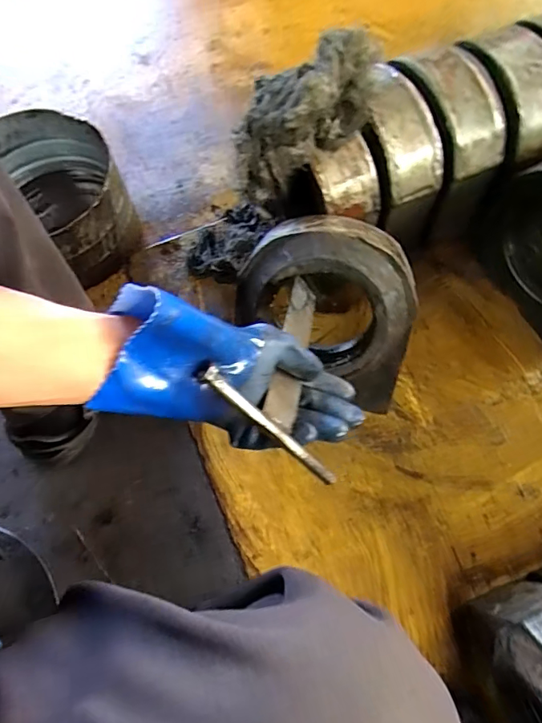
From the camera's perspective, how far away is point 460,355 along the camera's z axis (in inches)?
29.32

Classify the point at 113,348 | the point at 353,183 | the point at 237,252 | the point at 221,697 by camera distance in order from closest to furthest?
the point at 221,697
the point at 113,348
the point at 353,183
the point at 237,252

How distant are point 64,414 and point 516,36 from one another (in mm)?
830

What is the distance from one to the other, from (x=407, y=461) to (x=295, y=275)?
0.324 m

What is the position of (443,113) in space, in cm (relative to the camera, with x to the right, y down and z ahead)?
(22.5, -32.3, 62.5)

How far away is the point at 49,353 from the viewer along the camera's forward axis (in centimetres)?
33.3

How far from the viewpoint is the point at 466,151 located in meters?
0.648

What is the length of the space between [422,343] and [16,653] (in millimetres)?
666

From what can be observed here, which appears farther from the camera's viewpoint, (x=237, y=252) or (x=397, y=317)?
(x=237, y=252)

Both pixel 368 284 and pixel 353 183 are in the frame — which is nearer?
pixel 368 284

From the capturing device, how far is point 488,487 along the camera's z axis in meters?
0.677

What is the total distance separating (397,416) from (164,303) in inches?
19.06

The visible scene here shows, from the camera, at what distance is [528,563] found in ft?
2.112

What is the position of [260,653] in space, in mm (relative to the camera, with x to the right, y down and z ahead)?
(-4, 121, 199)

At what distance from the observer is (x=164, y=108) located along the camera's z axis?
964 millimetres

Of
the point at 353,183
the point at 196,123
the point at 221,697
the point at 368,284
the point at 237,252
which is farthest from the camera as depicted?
the point at 196,123

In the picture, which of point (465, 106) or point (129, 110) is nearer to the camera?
point (465, 106)

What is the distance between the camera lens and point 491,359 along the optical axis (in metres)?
0.751

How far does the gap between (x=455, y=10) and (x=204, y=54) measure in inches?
21.92

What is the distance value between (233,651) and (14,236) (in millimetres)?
383

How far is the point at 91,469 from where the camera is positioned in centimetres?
69.5

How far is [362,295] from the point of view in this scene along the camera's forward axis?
79.7cm

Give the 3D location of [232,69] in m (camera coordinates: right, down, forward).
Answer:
(-0.082, -0.617, 1.012)
